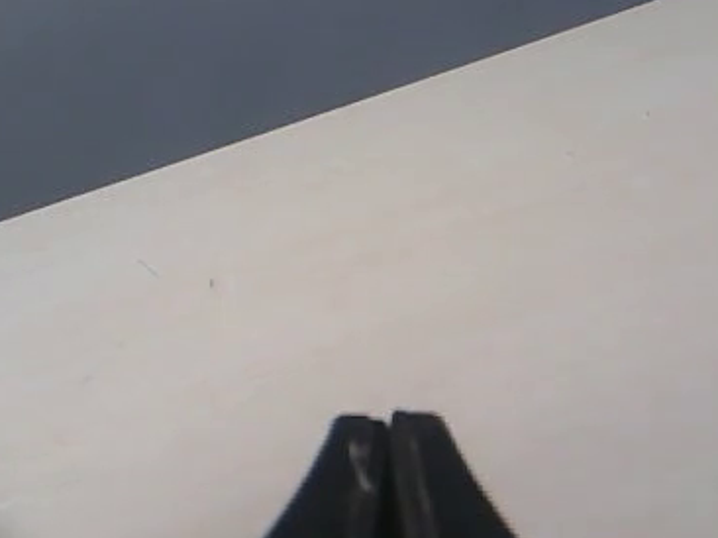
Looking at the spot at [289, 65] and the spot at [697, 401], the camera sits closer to the spot at [697, 401].
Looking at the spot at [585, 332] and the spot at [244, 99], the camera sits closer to the spot at [585, 332].
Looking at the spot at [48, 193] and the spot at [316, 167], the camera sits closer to the spot at [316, 167].
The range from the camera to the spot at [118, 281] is 538 mm.
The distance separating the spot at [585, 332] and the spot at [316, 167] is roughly 231 mm.
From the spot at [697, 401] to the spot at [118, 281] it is 319 mm.
